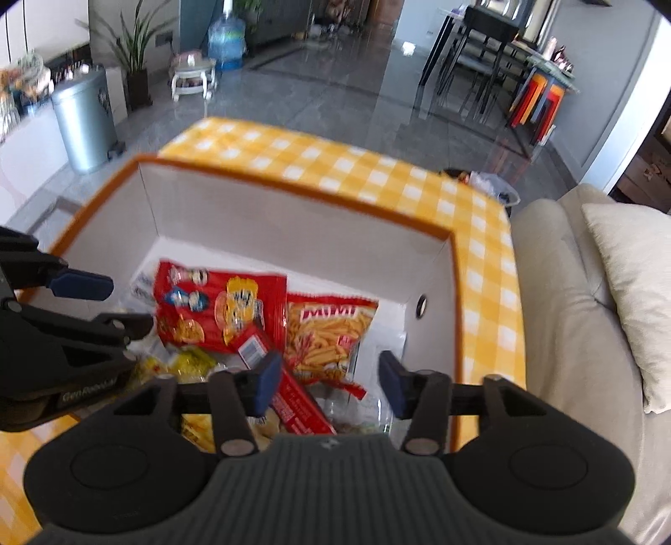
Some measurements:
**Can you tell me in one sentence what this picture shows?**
A black gripper is held over an open box of packaged snacks on a yellow checked tablecloth, with a room behind it.

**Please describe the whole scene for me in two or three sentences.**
An open box with a white interior and brown edges sits on a yellow and white checked cloth, holding several snack packets in red, orange and yellow wrapping. Black gripper parts fill the bottom and left of the view. Around the table are a light-coloured sofa with a cushion, a shiny grey floor, a potted plant, a bin and a tall table with a dark chair.

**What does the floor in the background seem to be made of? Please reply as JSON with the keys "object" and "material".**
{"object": "floor", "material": "glossy stone or ceramic tile"}

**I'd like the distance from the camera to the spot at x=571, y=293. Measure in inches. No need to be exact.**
17

